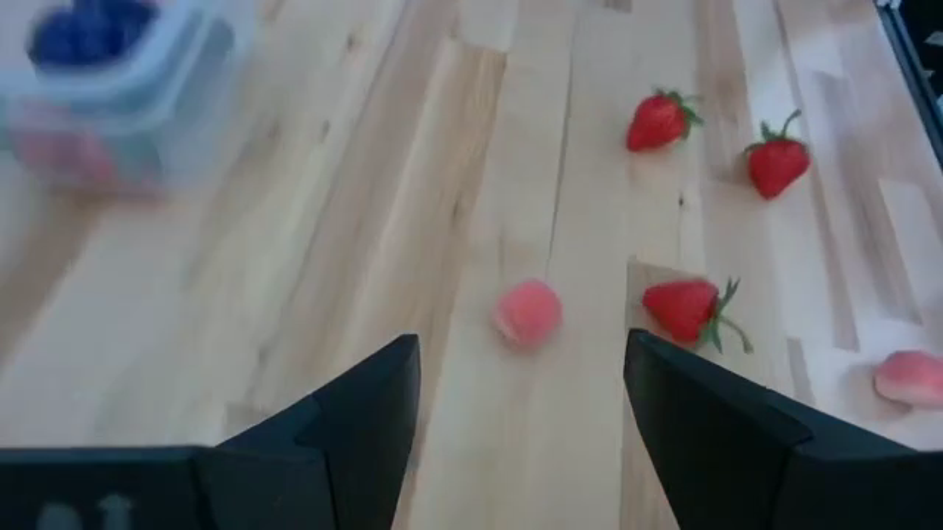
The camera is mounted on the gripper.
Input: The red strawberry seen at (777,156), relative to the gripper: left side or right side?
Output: right
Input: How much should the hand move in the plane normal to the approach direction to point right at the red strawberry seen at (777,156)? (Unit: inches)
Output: 6.7 to the right, 0.9 up
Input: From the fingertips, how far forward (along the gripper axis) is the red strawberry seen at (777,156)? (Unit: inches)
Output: 7.7
